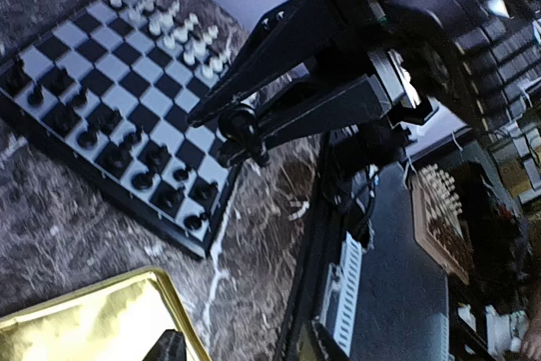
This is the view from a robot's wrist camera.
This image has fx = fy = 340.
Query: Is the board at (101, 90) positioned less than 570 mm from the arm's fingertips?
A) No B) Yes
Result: B)
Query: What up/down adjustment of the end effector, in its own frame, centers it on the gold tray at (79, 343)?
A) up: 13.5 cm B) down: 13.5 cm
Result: B)
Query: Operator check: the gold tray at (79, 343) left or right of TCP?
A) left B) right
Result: A)
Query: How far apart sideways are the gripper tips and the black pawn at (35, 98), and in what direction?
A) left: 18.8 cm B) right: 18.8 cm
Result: A)
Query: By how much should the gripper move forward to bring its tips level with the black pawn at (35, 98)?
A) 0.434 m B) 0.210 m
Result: B)
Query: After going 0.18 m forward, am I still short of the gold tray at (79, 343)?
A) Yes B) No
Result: B)
